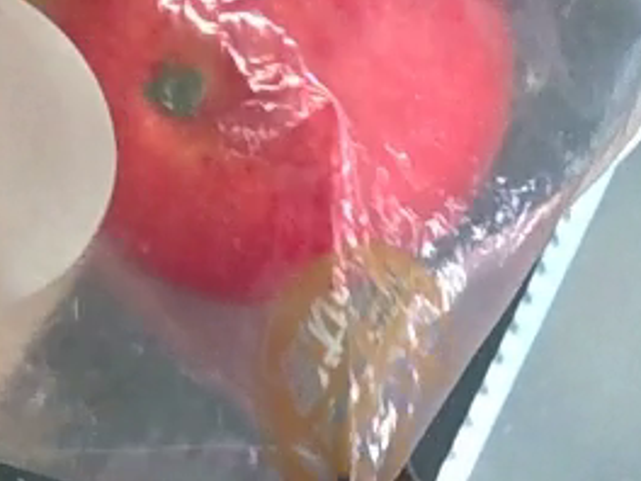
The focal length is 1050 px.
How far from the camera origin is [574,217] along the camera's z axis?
1.099 ft

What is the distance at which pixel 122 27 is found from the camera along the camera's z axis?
0.150 metres

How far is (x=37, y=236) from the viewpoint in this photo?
5.89 inches

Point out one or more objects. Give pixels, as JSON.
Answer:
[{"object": "red fruit", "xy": [304, 74]}, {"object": "film", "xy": [40, 343]}]

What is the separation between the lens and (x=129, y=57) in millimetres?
149

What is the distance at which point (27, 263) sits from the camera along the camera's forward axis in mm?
150

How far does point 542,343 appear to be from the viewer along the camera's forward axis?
0.325m

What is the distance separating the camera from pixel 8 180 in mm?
149

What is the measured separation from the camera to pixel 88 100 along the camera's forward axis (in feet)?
0.488
